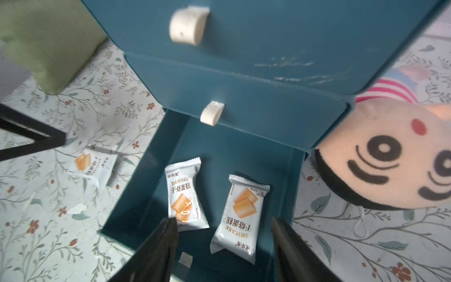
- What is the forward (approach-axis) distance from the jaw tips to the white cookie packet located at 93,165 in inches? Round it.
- 6 in
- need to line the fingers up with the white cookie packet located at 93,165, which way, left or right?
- left
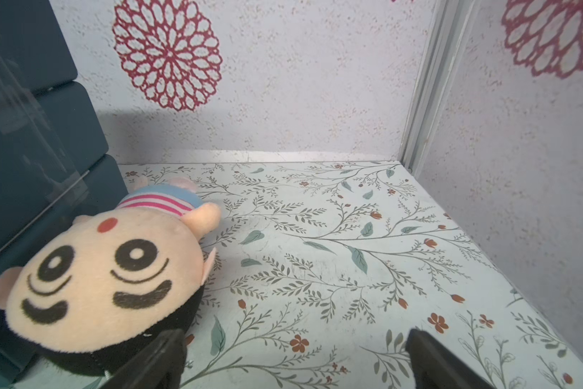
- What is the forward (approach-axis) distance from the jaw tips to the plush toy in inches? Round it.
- 2 in
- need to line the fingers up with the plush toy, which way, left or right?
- left
